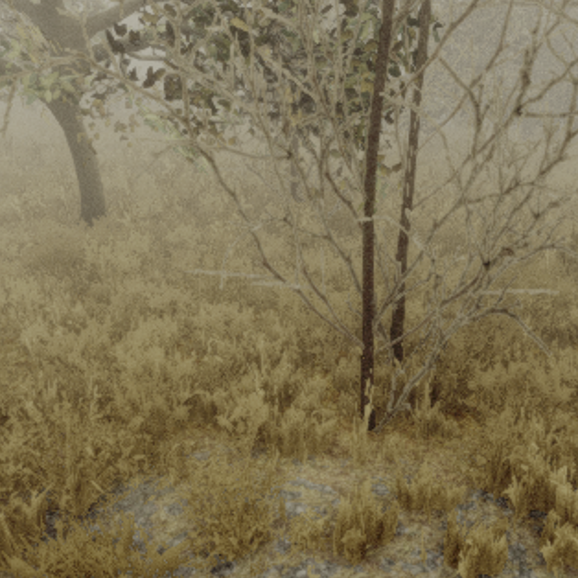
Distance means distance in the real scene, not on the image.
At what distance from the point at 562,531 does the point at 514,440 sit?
0.63 m

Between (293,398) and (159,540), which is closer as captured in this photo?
(159,540)

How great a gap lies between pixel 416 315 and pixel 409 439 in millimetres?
1766

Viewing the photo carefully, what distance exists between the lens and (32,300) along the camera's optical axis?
19.2ft

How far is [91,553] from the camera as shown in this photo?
7.28ft

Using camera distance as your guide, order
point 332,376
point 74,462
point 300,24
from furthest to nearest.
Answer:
point 332,376
point 300,24
point 74,462

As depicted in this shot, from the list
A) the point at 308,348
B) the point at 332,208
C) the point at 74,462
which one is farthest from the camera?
the point at 332,208

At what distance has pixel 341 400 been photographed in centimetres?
454

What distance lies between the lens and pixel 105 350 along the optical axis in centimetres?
465

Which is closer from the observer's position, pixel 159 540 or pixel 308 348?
pixel 159 540

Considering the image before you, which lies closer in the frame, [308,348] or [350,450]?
[350,450]

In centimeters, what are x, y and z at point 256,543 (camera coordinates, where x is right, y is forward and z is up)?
(-16, 277, -126)

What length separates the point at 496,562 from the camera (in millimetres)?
2712

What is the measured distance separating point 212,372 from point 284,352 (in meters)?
0.60

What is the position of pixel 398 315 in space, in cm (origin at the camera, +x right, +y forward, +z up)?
(88, 464, -23)

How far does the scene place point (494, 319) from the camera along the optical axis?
478 centimetres

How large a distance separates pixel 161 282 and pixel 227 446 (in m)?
3.06

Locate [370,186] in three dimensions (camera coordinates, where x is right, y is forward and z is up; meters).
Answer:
(0.58, 4.12, 0.67)

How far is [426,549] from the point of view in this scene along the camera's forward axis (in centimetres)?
294

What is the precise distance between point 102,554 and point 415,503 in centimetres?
183

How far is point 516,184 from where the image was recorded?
3.45 metres

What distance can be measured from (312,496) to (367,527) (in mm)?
514

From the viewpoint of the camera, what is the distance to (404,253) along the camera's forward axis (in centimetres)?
469
